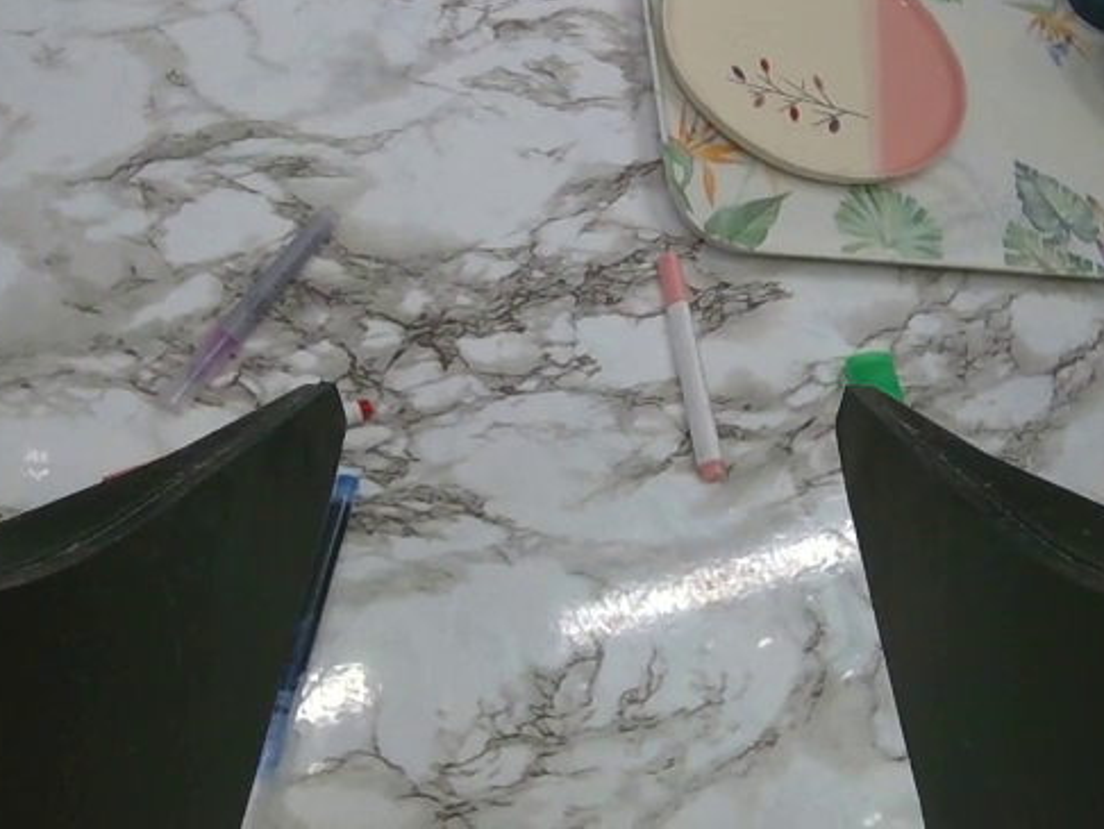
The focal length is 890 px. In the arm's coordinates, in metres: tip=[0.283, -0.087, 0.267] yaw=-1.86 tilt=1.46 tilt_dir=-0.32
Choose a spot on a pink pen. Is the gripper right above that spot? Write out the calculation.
Pink pen: pixel (673, 282)
Where the gripper would land: (453, 677)
Error right in the image: about 0.093 m
Error up in the image: about 0.193 m
Image right, in the arm's axes = (cos(yaw), sin(yaw)) = (cos(-1.86), sin(-1.86)) = (-0.285, -0.958)
Image up, in the arm's axes = (-sin(yaw), cos(yaw)) = (0.958, -0.285)
Move = error right * image right + error up * image up = 0.093 * (-0.285, -0.958) + 0.193 * (0.958, -0.285) = (0.158, -0.144) m
Goal = tip + move = (0.283, -0.087) + (0.158, -0.144) = (0.441, -0.231) m
Length of the move = sqrt(0.158^2 + (-0.144)^2) = 0.214 m
Lined up (within 0.02 m)? 0.214 >= 0.02, so no
